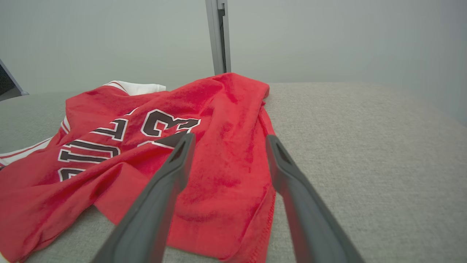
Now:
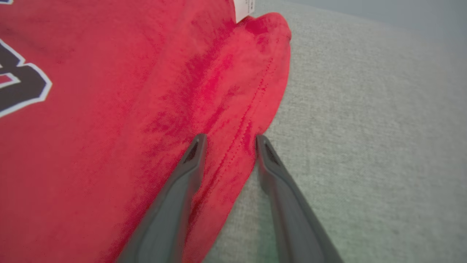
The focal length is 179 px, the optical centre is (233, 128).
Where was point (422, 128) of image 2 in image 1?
[332, 125]
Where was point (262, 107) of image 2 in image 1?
[250, 129]
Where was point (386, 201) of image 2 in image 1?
[313, 153]
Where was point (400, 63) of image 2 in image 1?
[320, 100]
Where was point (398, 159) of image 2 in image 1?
[319, 138]
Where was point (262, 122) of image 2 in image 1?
[251, 135]
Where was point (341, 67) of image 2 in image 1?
[287, 108]
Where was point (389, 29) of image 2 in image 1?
[315, 86]
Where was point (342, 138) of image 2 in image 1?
[289, 135]
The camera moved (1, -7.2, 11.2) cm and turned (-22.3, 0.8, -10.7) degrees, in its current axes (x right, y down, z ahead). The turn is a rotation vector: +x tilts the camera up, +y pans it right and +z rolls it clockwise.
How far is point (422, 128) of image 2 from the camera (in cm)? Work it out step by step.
Match in image 1: (332, 125)
Lens distortion: too large to triangulate
Depth by eye ≈ 11.8 cm
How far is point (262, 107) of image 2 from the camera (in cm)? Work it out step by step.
Match in image 1: (250, 129)
Lens distortion: small
Without the rotation = (250, 129) rotated by (22.3, -0.8, 10.7) degrees = (255, 60)
Shift in y = 60 − 107 = -47 px
Pixels from centre = 60 − 128 = -68 px
Depth = (focal length × move down − pixels from centre × move ahead) ÷ shift = (179 × (-7.2) − (-68) × 11.2) ÷ (-47) = (-1288.8 − (-761.6)) ÷ (-47) = -527.2 ÷ (-47) = 11.2 cm
